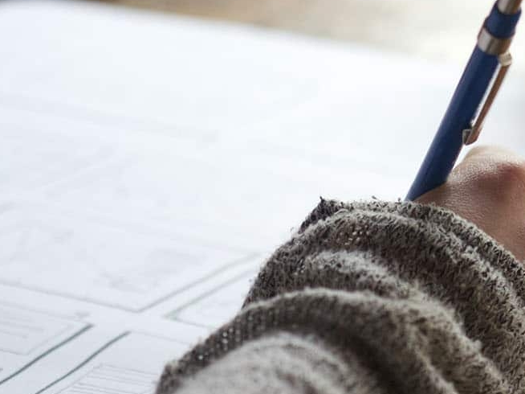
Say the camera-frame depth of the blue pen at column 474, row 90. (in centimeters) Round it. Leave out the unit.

58

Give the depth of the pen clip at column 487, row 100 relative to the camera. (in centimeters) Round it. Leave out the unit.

59

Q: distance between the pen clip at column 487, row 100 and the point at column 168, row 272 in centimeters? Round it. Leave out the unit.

16

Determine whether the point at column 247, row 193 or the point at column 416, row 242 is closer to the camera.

point at column 416, row 242

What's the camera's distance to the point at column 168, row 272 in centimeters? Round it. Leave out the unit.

69

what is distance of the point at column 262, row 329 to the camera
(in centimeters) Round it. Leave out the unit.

51

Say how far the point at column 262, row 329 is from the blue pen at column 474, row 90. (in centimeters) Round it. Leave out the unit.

12

